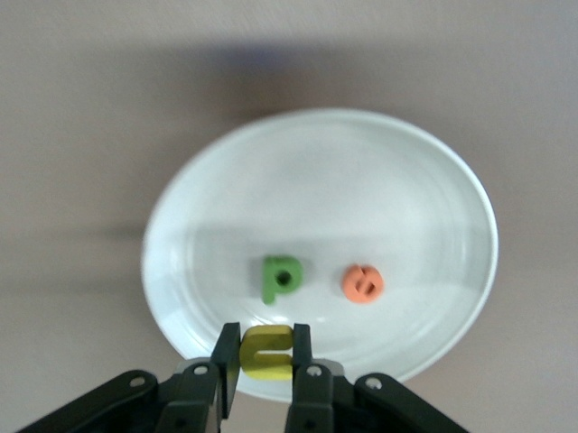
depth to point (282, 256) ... 8.3 inches
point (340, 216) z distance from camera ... 8.0 inches
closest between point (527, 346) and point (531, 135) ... point (531, 135)
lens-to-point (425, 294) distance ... 8.8 inches
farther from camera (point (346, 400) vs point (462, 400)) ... point (462, 400)
